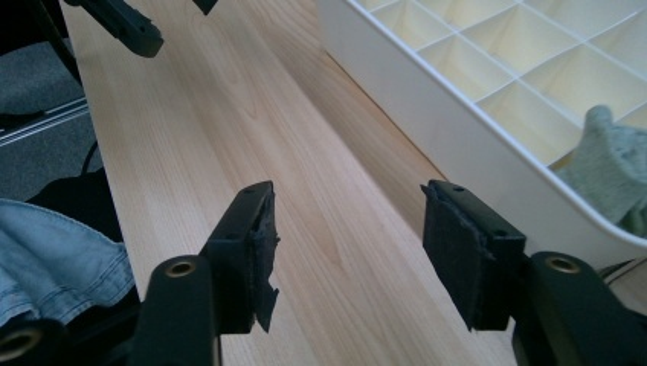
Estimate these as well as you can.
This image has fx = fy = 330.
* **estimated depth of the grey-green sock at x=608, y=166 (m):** 0.154
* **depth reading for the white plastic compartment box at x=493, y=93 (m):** 0.211
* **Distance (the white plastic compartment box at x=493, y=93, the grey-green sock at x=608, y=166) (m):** 0.079
